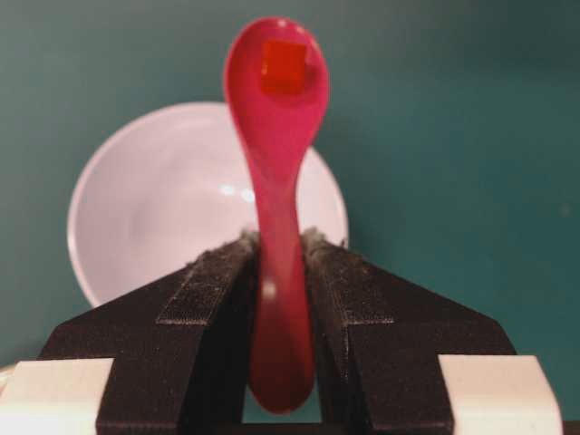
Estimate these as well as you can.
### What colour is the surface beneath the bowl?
Dark green or teal

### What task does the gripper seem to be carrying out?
It seems to be using a spoon to move a small block to or from a bowl.

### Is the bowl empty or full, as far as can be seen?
The visible part of the bowl looks empty.

### Is the bowl seen at x=163, y=199 in excess of 90 cm from the lens? (Y/N)
N

### If I drew a straight line from the bowl seen at x=163, y=199 to the spoon seen at x=276, y=182, how long would it be? (in cm)
22.0 cm

